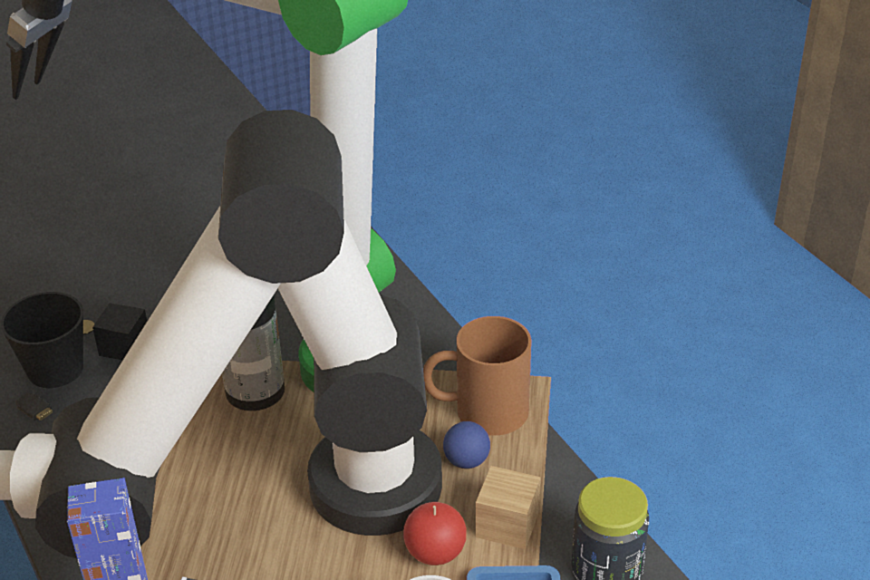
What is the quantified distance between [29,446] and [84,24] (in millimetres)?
1081

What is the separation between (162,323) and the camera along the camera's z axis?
3.950 ft

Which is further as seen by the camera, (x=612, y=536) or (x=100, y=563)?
(x=612, y=536)

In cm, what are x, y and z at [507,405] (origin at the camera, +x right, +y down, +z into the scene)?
(7.6, 12.0, 145.3)

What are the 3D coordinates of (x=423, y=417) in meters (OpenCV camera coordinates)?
(-0.010, 0.117, 1.288)

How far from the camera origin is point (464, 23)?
367.6cm

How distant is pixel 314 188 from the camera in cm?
112.3

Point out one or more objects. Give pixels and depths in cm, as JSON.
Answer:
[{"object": "jar", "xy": [610, 531], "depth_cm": 125.7}, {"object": "ball", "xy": [467, 445], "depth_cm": 141.0}]

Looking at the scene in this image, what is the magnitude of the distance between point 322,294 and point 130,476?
0.792 ft

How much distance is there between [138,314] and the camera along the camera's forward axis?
5.163 ft

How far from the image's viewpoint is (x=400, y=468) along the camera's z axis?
4.477ft

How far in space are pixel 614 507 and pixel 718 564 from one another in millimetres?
1069

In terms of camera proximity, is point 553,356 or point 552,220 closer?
point 553,356

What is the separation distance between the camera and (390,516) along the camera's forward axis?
1354mm

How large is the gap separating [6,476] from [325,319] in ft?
1.106

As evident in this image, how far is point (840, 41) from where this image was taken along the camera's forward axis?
2.600 m

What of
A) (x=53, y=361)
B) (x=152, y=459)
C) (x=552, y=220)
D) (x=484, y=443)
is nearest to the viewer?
(x=152, y=459)

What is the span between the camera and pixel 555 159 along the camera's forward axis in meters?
3.175
